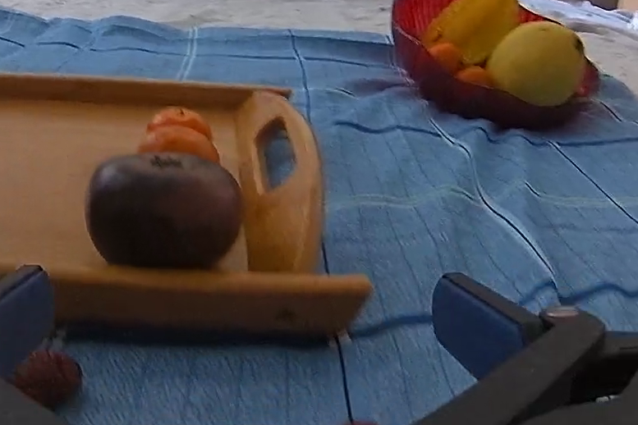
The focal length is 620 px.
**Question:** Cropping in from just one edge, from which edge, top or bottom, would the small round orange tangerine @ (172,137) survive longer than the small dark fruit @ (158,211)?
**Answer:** Bottom

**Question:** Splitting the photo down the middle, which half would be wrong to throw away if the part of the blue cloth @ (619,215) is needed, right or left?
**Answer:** Right

